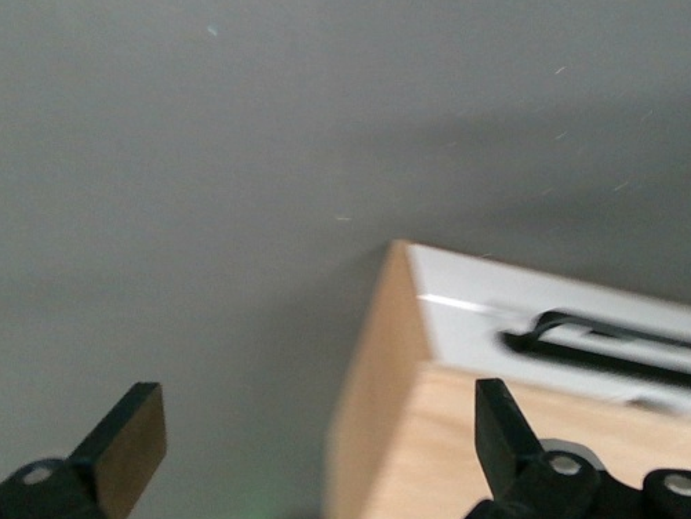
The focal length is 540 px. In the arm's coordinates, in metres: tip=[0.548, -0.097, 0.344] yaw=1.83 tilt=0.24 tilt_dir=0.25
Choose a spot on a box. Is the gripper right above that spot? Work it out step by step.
Box: pixel (385, 429)
Spot straight below the gripper: (342, 162)
Error right in the image ≈ 0.029 m
Error up in the image ≈ -0.157 m
Image right, in the arm's axes = (cos(yaw), sin(yaw)) = (cos(1.83), sin(1.83)) = (-0.256, 0.967)
Image up, in the arm's axes = (-sin(yaw), cos(yaw)) = (-0.967, -0.256)
Move = error right · image right + error up · image up = 0.029 · (-0.256, 0.967) + (-0.157) · (-0.967, -0.256) = (0.144, 0.068) m
New position = tip + move = (0.548, -0.097) + (0.144, 0.068) = (0.692, -0.029) m
Length of the move = √(0.144² + 0.068²) = 0.159 m
Lined up (within 0.02 m)? 0.159 ≥ 0.02, so no
